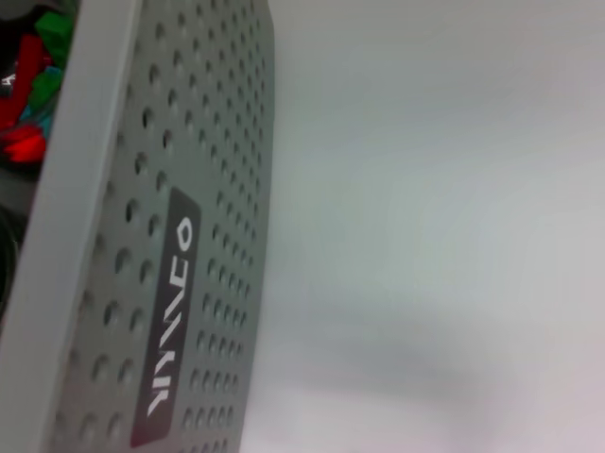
Query: Which is more close to camera, pixel (66, 157) or pixel (583, 154)?
Result: pixel (66, 157)
Query: What's the range from the camera to pixel (510, 36) in m?
Result: 0.252 m
Query: What distance separates pixel (570, 54) from pixel (417, 372) in m?
Result: 0.149 m
Query: What distance separates pixel (429, 132) from pixel (583, 154) in m?
Result: 0.061 m
Query: Compute the depth of pixel (281, 407) in camera coordinates. Give it in m.
Result: 0.223 m
